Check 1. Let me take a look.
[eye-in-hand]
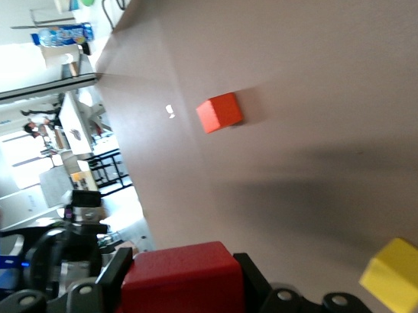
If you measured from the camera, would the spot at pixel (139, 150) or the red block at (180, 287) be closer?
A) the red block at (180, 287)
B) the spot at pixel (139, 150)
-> A
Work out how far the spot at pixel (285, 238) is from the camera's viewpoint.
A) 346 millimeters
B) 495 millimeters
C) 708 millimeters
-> B
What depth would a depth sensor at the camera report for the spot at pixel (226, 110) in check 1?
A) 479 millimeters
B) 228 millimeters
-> A
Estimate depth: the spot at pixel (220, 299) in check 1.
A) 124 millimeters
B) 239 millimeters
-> A
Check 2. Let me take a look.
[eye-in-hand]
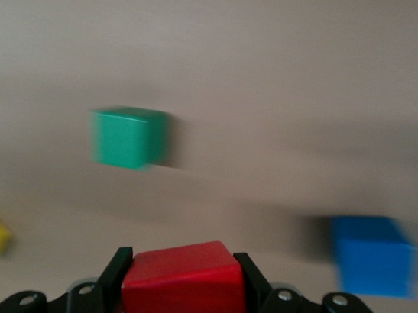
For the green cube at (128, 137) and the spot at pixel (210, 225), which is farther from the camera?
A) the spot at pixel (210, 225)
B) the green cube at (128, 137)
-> A
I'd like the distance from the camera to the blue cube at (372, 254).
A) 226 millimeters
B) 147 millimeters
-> A
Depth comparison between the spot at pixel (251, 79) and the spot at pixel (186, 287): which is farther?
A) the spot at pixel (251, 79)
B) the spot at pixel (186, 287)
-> A
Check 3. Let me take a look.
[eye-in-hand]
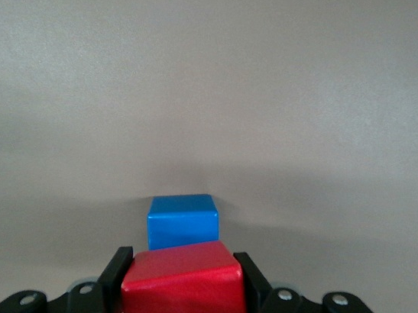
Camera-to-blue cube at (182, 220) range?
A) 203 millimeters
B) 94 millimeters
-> A
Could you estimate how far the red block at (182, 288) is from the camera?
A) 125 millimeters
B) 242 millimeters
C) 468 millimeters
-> A
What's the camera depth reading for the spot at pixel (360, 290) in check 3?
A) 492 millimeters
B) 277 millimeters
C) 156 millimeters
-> B
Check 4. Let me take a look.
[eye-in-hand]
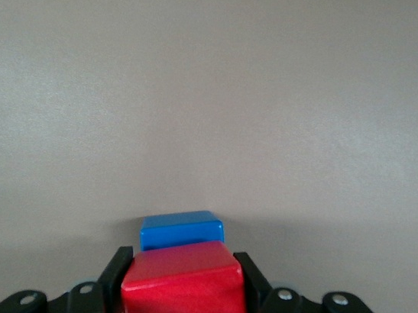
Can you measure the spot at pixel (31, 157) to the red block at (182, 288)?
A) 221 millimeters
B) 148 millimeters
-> B
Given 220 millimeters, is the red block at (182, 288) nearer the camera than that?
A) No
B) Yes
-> B
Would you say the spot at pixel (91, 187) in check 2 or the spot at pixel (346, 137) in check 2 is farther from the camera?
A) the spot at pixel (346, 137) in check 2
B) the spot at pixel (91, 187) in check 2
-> B
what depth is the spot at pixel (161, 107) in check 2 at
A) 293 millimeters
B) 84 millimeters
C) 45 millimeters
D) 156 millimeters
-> A
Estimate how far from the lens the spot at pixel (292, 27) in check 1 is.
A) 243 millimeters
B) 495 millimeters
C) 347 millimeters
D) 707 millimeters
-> C
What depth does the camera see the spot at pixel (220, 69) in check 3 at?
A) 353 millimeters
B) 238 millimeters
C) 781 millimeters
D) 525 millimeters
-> B
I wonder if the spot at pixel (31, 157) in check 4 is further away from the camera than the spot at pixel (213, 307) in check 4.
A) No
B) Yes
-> B
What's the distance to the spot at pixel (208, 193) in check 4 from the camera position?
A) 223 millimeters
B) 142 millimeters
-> A
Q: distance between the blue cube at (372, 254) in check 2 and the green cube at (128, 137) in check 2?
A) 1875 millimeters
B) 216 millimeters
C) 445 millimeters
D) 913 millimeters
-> B
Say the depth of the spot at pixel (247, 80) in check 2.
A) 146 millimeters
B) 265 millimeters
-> B
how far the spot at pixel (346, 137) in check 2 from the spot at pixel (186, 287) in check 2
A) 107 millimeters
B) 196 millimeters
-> B
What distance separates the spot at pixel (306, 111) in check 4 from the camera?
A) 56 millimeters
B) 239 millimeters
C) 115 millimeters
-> B
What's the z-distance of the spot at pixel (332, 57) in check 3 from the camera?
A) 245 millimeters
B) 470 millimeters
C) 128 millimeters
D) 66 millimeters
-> A
